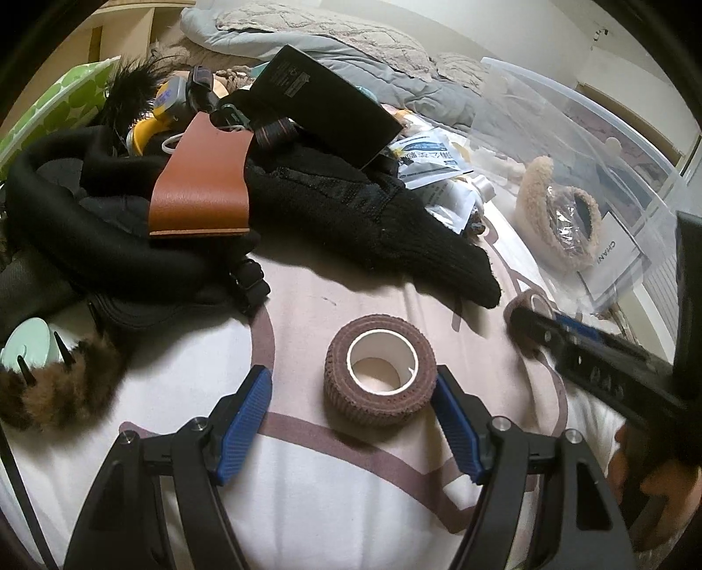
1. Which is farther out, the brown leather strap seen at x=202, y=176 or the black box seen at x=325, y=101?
The black box.
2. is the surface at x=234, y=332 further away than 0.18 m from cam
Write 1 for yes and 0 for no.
0
